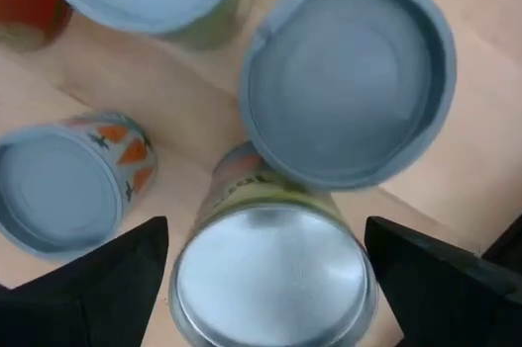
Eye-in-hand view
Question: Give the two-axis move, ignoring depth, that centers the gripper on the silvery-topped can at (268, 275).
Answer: left by 3 millimeters, down by 4 millimeters

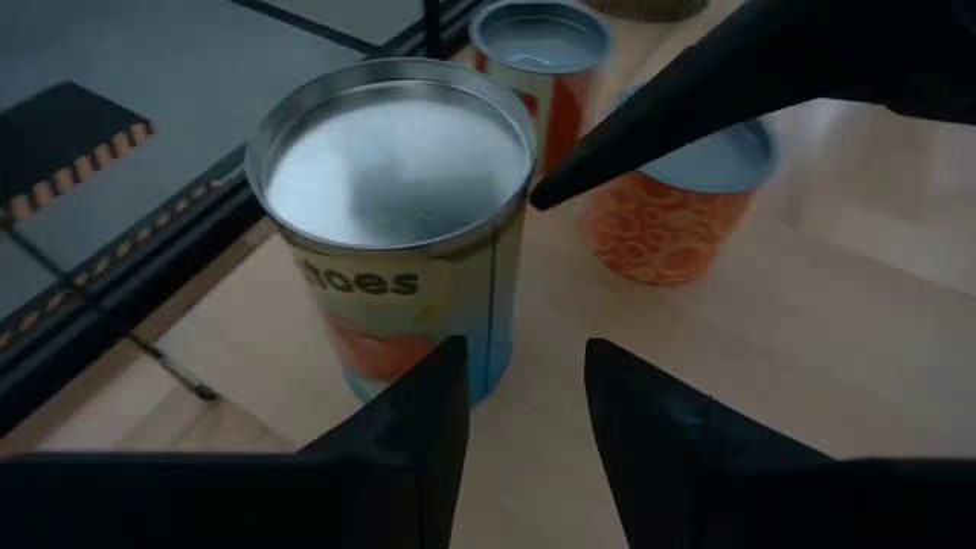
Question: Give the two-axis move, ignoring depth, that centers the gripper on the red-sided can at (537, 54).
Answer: right by 10 millimeters, up by 74 millimeters

